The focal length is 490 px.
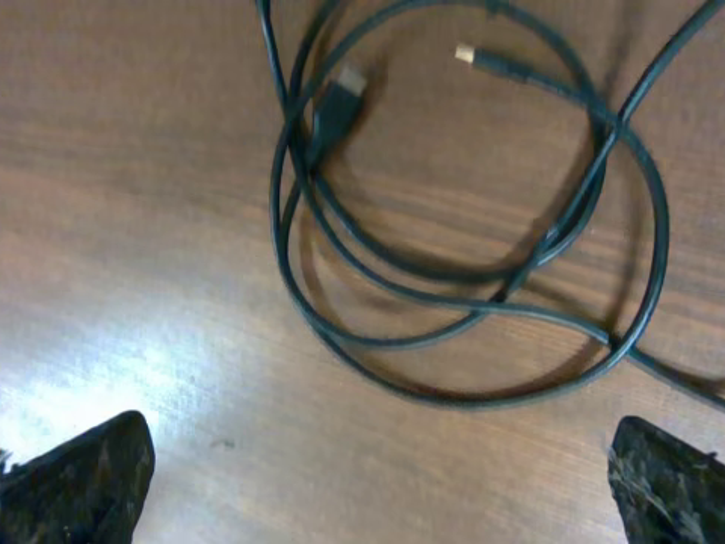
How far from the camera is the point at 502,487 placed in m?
0.237

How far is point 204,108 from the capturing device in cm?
31.1

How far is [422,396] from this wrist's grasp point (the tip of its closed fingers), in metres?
0.162

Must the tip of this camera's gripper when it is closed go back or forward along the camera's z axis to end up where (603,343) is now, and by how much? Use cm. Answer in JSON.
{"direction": "forward", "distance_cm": 12.4}

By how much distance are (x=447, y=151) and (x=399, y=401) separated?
0.434ft

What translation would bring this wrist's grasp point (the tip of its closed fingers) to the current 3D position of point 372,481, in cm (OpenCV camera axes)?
(0.1, 7.8, 16.9)

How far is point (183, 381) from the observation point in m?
0.314

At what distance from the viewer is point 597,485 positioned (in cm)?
22.0

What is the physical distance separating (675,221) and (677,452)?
170 mm

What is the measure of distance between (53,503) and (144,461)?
0.083ft

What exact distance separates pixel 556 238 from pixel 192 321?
220mm

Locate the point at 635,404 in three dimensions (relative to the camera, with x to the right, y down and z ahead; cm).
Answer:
(12.3, 6.0, 21.5)

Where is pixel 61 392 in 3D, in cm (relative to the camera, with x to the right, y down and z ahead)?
(-21.4, 8.6, 35.7)

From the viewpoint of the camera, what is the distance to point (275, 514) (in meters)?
0.287

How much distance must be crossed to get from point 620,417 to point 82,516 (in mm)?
215

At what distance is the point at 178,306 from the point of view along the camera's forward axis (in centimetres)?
31.7

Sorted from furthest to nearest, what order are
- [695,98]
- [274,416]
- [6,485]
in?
1. [274,416]
2. [695,98]
3. [6,485]

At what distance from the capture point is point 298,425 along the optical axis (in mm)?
282

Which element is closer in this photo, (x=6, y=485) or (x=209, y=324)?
(x=6, y=485)

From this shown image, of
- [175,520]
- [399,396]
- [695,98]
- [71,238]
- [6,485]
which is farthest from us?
[71,238]

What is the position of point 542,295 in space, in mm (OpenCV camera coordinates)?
(87, 11, 231)

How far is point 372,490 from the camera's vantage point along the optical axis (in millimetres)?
264

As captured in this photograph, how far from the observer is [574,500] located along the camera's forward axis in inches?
8.82

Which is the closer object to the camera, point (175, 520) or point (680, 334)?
point (680, 334)

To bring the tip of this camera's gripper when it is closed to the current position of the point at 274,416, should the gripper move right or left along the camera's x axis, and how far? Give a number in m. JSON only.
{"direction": "left", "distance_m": 0.055}

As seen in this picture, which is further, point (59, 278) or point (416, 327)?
point (59, 278)

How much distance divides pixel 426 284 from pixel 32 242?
0.995 ft
